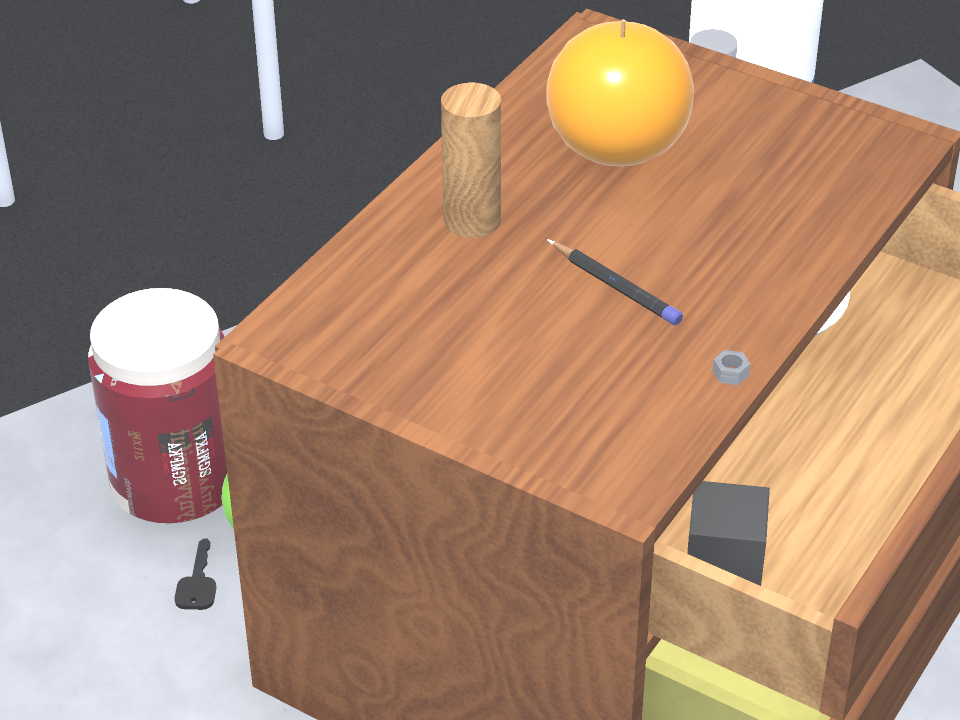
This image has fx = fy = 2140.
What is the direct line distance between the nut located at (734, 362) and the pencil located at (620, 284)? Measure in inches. approximately 3.2 in
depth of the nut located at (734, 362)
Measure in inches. approximately 42.6 in
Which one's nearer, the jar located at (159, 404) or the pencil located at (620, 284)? the pencil
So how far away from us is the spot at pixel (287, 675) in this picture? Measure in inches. approximately 48.8 in
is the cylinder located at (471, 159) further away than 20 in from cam yep
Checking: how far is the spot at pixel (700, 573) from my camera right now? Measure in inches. approximately 40.0 in
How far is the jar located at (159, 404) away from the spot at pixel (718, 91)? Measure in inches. approximately 15.1 in
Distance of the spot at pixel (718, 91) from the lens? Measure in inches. approximately 49.9 in
